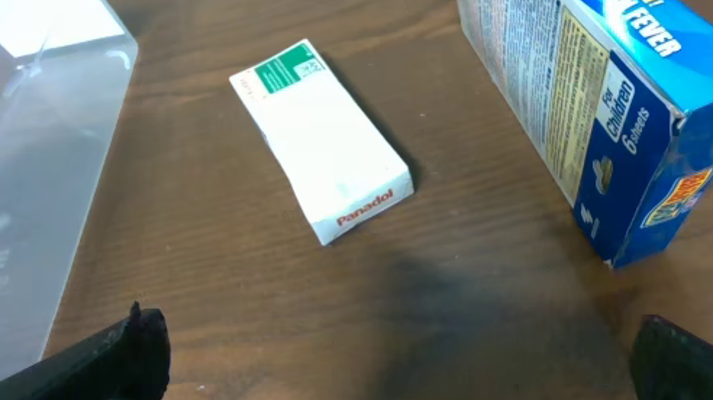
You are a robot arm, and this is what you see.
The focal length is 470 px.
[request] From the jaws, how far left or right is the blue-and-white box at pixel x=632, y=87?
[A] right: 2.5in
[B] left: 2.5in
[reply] A
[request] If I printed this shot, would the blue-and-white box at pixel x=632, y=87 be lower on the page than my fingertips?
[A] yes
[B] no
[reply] B
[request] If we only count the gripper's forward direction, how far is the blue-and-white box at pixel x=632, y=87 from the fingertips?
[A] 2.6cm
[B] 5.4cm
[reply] B
